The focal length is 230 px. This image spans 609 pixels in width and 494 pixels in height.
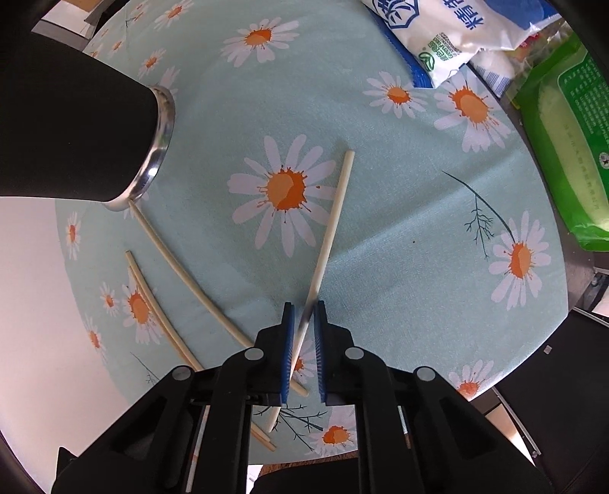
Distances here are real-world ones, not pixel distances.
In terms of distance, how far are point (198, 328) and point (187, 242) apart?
0.200 ft

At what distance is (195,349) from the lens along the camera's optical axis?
0.15 meters

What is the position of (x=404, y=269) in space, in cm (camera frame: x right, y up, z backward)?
(5.6, -1.0, -11.9)

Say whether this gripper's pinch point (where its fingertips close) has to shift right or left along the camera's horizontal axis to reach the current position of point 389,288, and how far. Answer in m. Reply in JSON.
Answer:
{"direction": "right", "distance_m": 0.047}

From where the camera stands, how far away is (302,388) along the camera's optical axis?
0.14 metres

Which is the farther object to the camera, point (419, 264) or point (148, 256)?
point (148, 256)

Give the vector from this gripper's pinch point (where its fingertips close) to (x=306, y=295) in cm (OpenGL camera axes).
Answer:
(0.2, 1.2, -0.1)

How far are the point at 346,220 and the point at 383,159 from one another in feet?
0.14

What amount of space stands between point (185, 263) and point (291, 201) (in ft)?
0.27

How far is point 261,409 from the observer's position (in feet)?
0.47

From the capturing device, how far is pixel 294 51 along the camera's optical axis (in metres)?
0.12

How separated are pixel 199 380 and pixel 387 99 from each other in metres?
0.17

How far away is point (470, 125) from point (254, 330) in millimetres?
191

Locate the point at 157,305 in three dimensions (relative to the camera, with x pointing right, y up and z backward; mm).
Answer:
(-112, -41, -153)

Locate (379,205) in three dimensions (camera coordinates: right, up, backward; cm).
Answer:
(4.2, 2.5, -11.9)

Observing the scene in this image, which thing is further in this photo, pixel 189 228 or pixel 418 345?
pixel 189 228

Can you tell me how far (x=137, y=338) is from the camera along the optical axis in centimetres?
16.5

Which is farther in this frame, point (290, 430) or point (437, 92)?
point (290, 430)

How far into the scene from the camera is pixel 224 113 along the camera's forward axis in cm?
13.1

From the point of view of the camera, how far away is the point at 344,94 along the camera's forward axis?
0.380ft

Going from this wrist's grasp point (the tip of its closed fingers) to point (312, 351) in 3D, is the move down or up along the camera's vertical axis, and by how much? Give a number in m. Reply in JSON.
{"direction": "down", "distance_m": 0.024}

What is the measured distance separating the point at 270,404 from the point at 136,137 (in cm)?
17.7

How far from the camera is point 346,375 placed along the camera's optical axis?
0.07 metres

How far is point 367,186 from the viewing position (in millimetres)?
119

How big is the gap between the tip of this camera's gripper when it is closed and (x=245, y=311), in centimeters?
3.7
